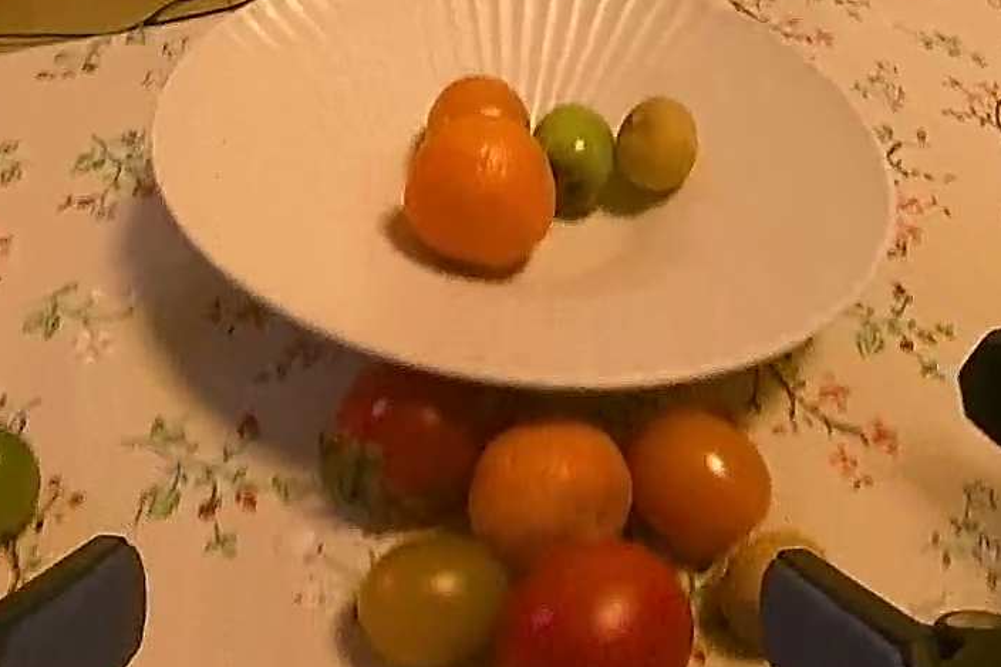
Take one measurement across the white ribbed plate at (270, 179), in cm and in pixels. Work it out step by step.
Physical span ≈ 20.4 cm
Edge pixels: (156, 113), (891, 228)
Span in the image = √((891 - 156)² + (228 - 113)²) = 744 px
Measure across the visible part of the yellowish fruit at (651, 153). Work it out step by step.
Physical span ≈ 2.9 cm
Edge pixels: (630, 186), (684, 105)
Span in the image = √((684 - 630)² + (186 - 105)²) = 97 px
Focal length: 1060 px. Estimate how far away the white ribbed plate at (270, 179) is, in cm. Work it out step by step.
Depth = focal length × physical span / span in the image = 1060 × 20.4 / 744 = 29.1 cm
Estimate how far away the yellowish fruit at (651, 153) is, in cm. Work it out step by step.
Depth = focal length × physical span / span in the image = 1060 × 2.9 / 97 = 31.7 cm
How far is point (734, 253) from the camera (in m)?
0.287
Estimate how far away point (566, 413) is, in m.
0.238
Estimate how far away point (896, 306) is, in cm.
30.5
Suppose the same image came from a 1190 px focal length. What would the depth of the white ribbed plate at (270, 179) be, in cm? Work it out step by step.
Depth = focal length × physical span / span in the image = 1190 × 20.4 / 744 = 32.6 cm
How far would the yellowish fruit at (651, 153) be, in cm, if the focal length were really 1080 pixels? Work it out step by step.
Depth = focal length × physical span / span in the image = 1080 × 2.9 / 97 = 32.3 cm
